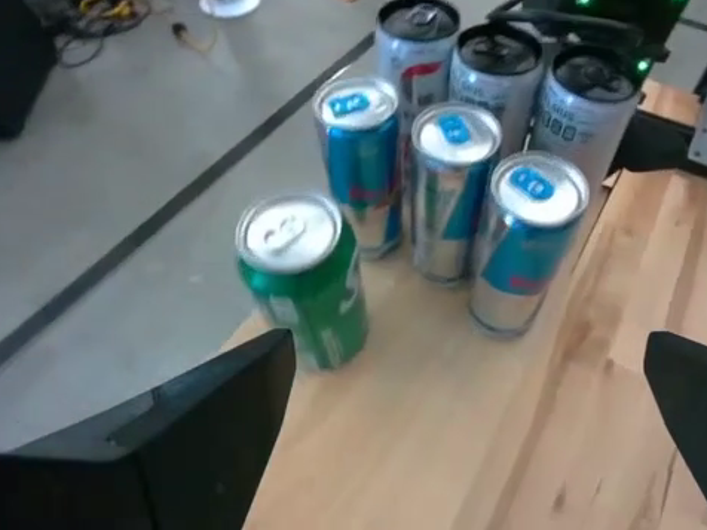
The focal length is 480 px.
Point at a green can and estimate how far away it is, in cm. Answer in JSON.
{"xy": [296, 241], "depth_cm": 24.9}
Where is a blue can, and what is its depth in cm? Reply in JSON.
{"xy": [458, 131], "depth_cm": 28.2}
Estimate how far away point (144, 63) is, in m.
2.138
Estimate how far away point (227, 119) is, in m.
1.937
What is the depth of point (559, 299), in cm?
54.4
